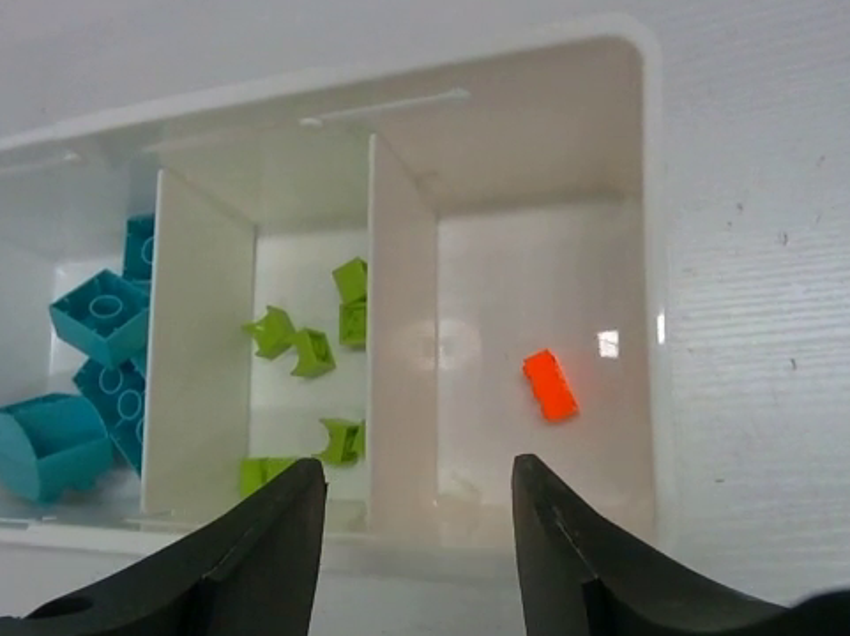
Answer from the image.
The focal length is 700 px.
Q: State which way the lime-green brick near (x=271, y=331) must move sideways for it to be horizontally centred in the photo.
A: Right
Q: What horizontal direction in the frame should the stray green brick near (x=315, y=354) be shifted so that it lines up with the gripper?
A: Right
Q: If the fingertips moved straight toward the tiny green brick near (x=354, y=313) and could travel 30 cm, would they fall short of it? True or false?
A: False
